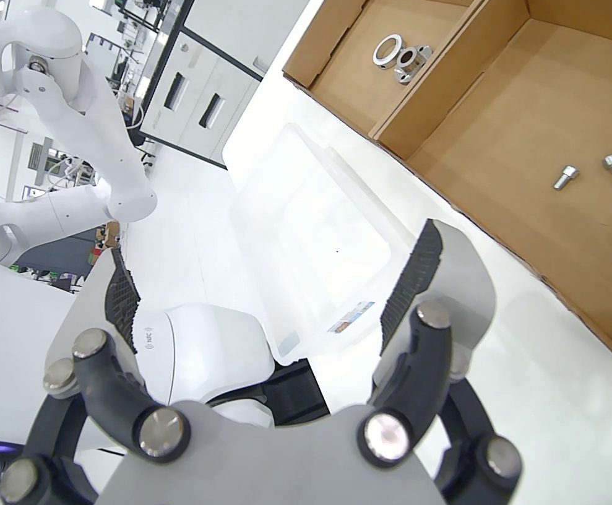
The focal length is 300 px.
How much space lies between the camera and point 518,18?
0.31m

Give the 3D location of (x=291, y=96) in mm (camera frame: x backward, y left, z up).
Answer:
(-639, 40, 350)

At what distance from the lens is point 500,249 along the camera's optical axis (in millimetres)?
300

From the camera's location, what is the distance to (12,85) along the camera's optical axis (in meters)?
0.29

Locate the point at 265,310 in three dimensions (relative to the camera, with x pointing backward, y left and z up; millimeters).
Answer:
(-391, 60, -76)

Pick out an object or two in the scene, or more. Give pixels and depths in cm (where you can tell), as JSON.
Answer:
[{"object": "flanged bushing", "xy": [411, 62], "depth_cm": 39.1}, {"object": "flat ring", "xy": [385, 49]}]

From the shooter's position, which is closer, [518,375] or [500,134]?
[518,375]

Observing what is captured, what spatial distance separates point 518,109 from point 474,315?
1.085 ft

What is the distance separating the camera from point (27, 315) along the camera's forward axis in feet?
1.14

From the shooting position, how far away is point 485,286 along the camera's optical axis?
8.2 centimetres

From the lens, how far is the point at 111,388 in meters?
0.06

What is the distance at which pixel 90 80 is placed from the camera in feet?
1.17

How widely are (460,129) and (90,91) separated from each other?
1.602ft

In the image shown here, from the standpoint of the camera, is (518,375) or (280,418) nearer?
(518,375)

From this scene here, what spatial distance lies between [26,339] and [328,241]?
0.42 m

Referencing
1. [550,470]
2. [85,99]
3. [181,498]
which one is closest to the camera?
[181,498]

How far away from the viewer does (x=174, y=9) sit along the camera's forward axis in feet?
2.52

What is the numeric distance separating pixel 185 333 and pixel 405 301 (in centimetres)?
47.2
